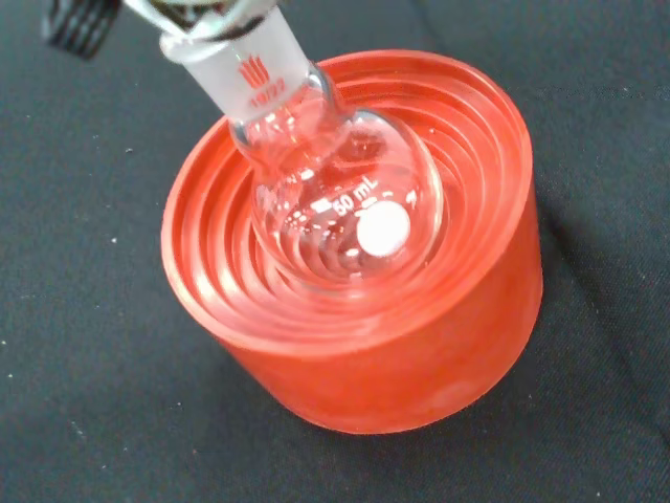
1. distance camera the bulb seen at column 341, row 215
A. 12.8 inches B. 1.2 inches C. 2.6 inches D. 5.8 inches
D.
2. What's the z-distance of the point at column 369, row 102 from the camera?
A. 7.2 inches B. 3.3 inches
A.
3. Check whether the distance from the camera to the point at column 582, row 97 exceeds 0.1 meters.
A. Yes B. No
A.
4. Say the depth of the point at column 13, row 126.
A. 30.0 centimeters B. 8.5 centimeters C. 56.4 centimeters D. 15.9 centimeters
A.
